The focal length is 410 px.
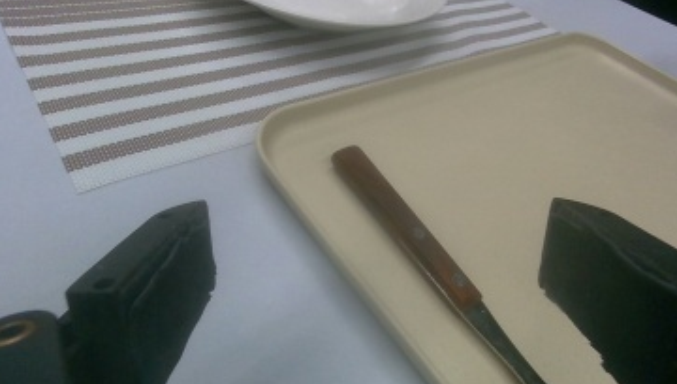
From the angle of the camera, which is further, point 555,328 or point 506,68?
point 506,68

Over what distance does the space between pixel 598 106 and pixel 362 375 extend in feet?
0.980

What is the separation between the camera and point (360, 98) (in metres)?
0.258

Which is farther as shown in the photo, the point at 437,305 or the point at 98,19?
the point at 98,19

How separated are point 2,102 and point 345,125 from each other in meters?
0.181

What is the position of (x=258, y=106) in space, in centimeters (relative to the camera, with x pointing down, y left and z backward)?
(-5.2, 4.8, -24.6)

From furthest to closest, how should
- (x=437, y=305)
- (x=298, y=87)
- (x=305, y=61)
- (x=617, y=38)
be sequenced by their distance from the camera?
1. (x=617, y=38)
2. (x=305, y=61)
3. (x=298, y=87)
4. (x=437, y=305)

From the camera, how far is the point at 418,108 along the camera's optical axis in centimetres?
27.2

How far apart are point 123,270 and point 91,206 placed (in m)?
0.133

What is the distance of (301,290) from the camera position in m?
0.171

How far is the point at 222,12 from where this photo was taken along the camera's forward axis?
31.4 centimetres

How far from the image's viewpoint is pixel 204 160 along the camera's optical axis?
0.686 ft

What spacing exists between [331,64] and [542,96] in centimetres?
16.6

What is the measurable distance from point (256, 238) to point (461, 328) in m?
0.097

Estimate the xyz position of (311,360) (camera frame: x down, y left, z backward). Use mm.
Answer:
(63, 10, -153)

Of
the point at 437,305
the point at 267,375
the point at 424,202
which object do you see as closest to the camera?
the point at 267,375

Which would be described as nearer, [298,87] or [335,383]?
[335,383]

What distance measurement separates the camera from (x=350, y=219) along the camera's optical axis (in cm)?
19.8

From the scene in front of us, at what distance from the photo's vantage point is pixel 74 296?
62mm

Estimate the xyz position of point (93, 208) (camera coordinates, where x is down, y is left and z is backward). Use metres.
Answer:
(0.007, 0.108, -0.178)

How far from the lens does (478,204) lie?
0.223 m

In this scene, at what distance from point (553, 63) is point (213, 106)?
0.981 feet

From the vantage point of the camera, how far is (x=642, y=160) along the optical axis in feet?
0.935
